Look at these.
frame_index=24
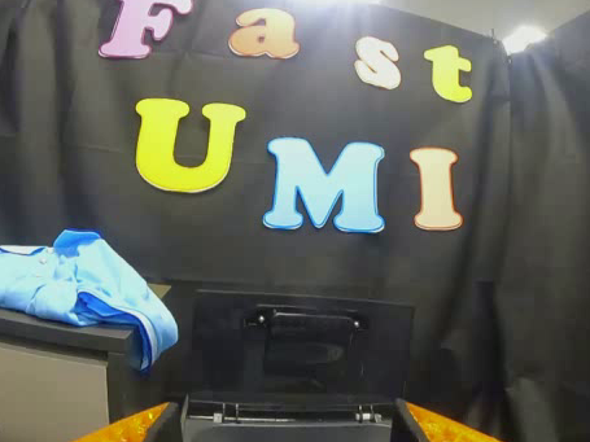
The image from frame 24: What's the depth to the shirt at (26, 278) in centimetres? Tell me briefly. Depth: 36 cm.
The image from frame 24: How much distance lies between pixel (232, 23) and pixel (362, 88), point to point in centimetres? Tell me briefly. The distance is about 49 cm.
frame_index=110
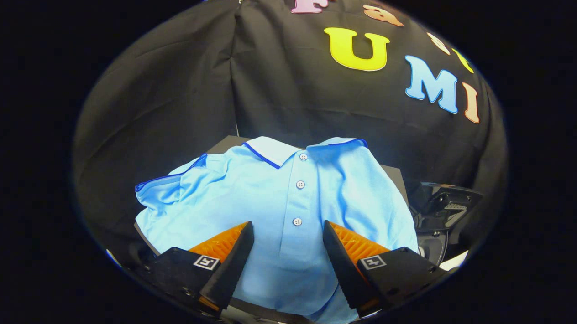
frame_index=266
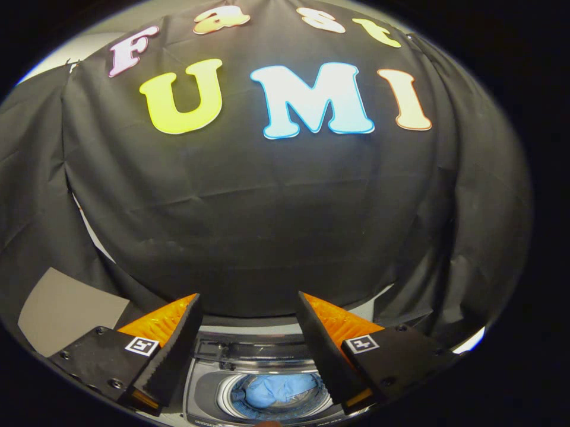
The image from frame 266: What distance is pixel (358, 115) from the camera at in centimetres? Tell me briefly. Roughly 52 cm from the viewpoint.
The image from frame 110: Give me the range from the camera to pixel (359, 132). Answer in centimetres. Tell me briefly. 70 cm from the camera.
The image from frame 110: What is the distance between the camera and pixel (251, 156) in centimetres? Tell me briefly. Its depth is about 23 cm.
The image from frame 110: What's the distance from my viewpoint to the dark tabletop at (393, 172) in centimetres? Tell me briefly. The dark tabletop at (393, 172) sits about 24 cm away.
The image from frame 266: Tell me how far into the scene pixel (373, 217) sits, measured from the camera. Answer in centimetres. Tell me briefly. 71 cm or so.
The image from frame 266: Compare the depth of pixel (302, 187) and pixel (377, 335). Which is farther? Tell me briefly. Pixel (302, 187) sits farther back.
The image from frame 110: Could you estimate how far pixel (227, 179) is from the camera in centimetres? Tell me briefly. It's about 20 cm away.
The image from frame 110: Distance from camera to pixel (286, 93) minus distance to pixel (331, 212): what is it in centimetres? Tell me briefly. 51 cm more distance.
